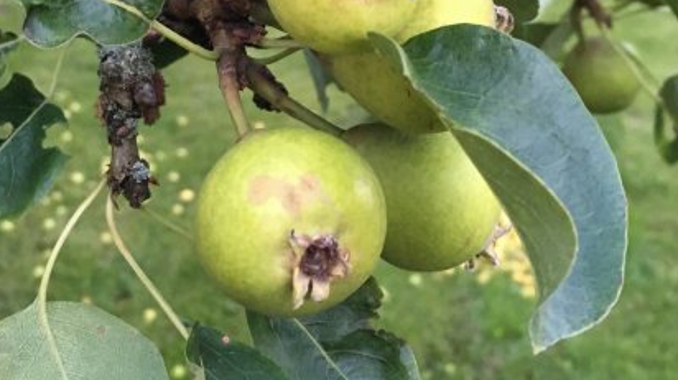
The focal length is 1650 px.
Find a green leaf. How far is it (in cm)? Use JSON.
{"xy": [532, 163], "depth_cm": 32.1}
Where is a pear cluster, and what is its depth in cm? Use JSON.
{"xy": [333, 10], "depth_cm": 33.5}
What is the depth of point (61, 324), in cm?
40.1
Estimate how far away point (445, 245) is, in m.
0.371
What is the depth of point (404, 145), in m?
0.373
